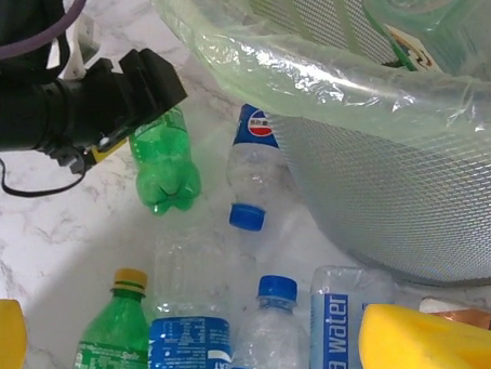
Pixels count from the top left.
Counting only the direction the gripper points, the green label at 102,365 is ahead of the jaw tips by 16.0 cm.
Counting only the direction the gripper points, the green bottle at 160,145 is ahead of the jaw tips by 31.0 cm.
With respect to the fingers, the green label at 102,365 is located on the left.
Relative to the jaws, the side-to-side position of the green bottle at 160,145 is 3.3 cm left.
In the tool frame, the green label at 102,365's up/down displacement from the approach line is 20.6 cm down.
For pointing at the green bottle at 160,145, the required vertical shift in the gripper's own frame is down.
